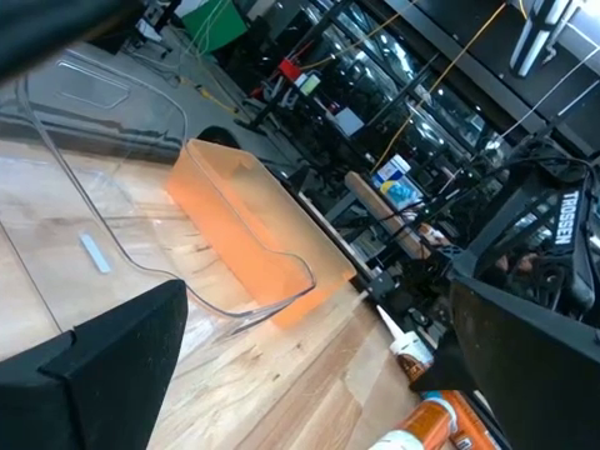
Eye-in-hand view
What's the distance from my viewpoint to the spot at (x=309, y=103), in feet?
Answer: 12.0
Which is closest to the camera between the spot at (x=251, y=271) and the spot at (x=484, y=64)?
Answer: spot at (x=251, y=271)
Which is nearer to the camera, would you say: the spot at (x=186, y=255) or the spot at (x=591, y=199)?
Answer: spot at (x=186, y=255)
